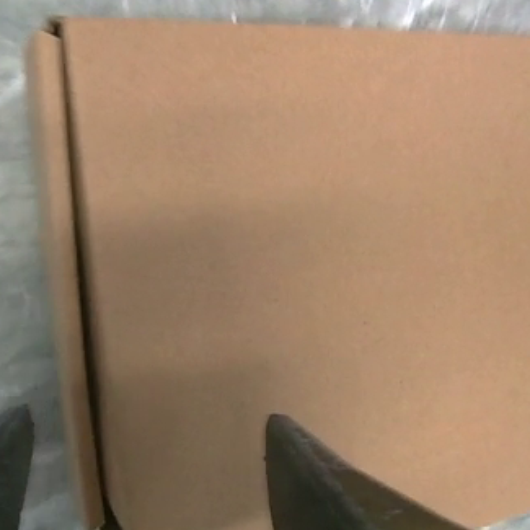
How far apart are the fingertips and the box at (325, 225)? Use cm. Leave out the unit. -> 7.7
